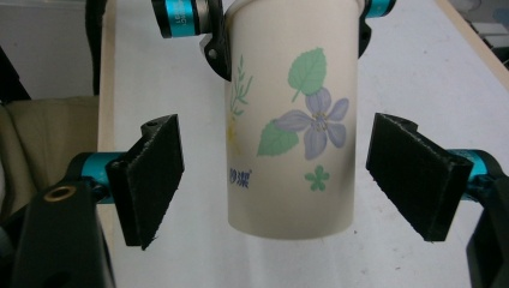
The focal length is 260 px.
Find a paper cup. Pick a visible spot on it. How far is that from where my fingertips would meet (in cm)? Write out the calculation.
Where the fingertips would meet: pixel (275, 158), depth ≈ 11.2 cm
Paper cup: pixel (291, 94), depth ≈ 8.1 cm
Forward = object depth − fingertip depth = 8.1 − 11.2 = -3.1 cm
Right of the fingertips ≈ 0.3 cm
Down from the fingertips ≈ -2.2 cm
Straight-line distance = √(forward² + right² + down²) = √((-3.1)² + 0.3² + (-2.2)²) = 3.8 cm
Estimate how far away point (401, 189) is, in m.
0.079
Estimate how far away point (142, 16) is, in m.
0.317
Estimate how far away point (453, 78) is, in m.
0.357
